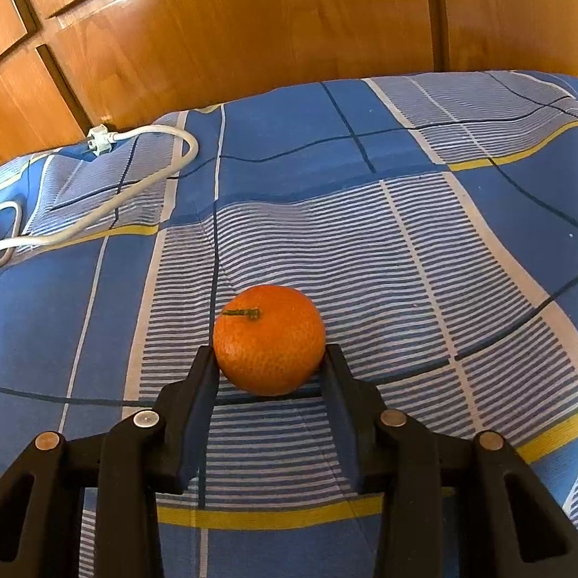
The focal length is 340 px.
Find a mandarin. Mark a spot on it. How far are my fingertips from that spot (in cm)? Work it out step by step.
Where the fingertips would meet: at (270, 357), depth ≈ 12.9 cm
Mandarin: at (268, 340), depth ≈ 10.4 cm
Ahead = object depth - fingertip depth = 10.4 - 12.9 = -2.5 cm
Right of the fingertips ≈ -0.1 cm
Down from the fingertips ≈ -1.3 cm
Total distance = √(ahead² + right² + down²) = √((-2.5)² + (-0.1)² + (-1.3)²) = 2.8 cm
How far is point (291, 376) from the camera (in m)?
0.103
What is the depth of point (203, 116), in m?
0.279
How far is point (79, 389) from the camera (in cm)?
14.0
